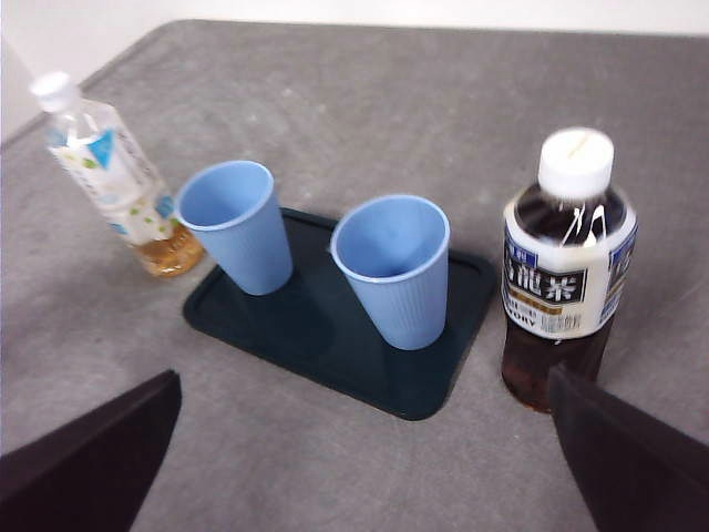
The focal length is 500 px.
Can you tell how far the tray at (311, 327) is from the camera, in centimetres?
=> 43.4 cm
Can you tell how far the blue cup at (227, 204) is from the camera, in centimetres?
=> 45.3 cm
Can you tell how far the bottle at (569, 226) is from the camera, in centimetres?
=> 24.2 cm
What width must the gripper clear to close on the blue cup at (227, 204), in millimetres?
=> 73 mm
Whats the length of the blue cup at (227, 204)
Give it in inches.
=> 4.7 in
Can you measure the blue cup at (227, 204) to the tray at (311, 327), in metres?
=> 0.136 m
